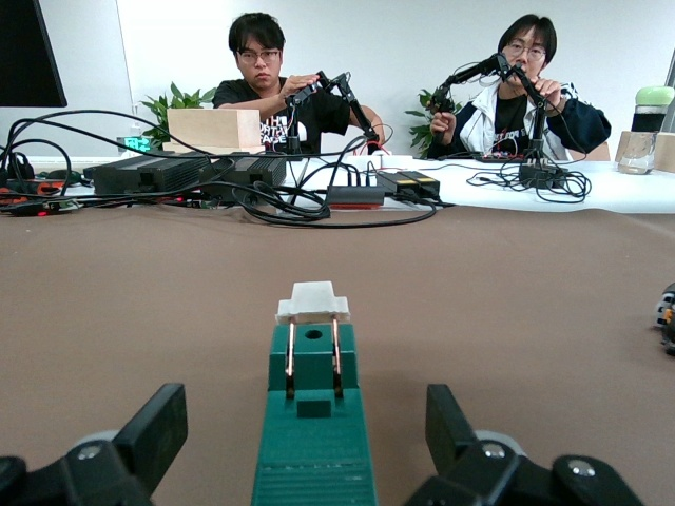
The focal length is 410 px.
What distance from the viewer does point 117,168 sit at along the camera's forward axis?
670 mm

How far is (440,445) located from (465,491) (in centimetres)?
4.7

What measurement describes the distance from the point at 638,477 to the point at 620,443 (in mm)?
20

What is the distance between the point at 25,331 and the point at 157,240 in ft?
0.664

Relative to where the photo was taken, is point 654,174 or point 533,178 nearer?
point 533,178

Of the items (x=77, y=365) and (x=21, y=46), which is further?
(x=21, y=46)

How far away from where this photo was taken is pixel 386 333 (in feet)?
0.975

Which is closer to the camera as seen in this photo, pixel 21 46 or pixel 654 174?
pixel 21 46

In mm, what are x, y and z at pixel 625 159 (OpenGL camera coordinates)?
(779, 268, -1106)

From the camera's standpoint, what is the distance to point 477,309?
1.089 feet

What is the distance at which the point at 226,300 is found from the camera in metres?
0.342

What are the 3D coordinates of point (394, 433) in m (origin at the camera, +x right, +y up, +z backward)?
(0.028, -0.089, -0.206)

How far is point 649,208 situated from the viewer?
0.708m

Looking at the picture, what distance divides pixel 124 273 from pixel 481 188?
694 millimetres

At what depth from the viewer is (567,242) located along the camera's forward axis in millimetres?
494

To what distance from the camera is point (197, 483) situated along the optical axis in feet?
0.584

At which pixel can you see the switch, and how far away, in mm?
(312,423), 169 mm

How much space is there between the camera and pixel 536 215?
60.7 centimetres
